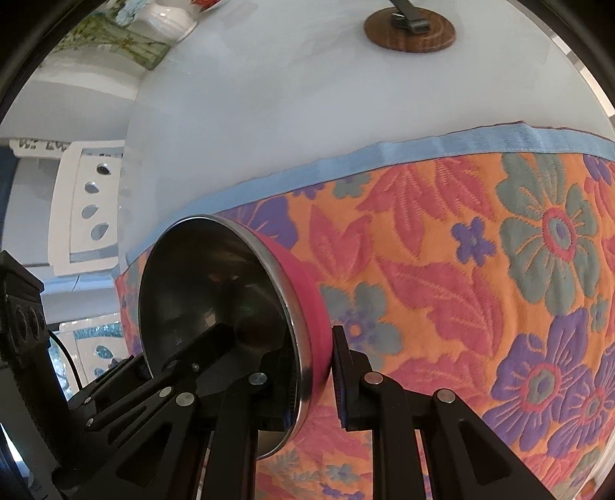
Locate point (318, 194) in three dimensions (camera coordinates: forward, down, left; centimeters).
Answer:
(15.2, -5.0, -0.6)

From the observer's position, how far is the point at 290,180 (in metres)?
0.16

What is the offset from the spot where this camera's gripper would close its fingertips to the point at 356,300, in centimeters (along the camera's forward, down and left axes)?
(1.4, -1.7, -2.7)

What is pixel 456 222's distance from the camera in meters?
0.12

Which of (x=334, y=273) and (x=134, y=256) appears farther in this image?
(x=134, y=256)

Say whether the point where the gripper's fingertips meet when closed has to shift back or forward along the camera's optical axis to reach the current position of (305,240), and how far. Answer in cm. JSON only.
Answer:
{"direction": "forward", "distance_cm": 2.7}

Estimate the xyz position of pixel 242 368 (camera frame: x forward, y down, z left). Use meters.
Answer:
(0.136, 0.063, 0.043)

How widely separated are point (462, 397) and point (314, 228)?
15.2cm

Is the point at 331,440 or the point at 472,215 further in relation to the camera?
the point at 331,440

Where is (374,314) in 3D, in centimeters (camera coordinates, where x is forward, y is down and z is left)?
(13.9, 2.8, -3.9)

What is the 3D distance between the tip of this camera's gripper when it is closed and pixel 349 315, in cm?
2.9

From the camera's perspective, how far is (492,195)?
4.04 inches

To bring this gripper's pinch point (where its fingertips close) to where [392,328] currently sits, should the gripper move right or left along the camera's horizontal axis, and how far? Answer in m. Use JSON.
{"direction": "right", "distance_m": 0.049}

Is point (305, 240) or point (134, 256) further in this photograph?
point (134, 256)

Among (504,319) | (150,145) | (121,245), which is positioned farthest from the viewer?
(121,245)

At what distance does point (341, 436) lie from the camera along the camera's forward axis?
0.496 ft

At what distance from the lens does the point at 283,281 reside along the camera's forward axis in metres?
0.08

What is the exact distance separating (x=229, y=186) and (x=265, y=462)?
0.921 feet

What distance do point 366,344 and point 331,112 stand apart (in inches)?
6.55

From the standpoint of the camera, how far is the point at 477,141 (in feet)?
0.34

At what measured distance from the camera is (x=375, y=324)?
0.14 metres

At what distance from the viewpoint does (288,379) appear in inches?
3.17

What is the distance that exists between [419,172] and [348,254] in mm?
68

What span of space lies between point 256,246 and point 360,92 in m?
0.15

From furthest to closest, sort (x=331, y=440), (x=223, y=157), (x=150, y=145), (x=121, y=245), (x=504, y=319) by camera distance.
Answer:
(x=121, y=245), (x=150, y=145), (x=223, y=157), (x=331, y=440), (x=504, y=319)

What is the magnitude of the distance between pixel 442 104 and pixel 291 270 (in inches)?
5.98

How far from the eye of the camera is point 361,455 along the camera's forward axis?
145mm
